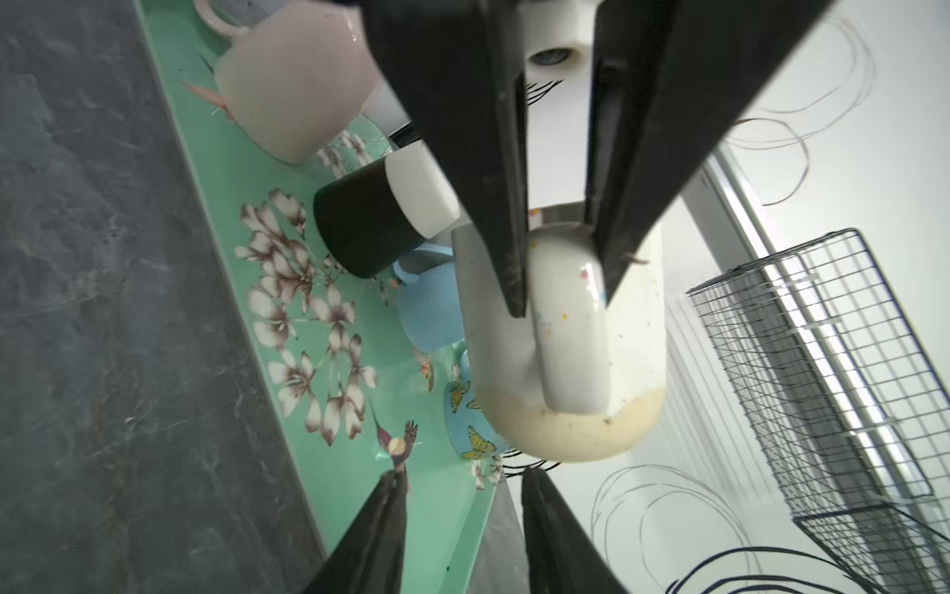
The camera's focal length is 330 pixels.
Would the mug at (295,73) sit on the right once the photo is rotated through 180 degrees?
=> yes
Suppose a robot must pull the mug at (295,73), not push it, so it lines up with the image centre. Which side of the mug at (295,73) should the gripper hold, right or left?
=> right
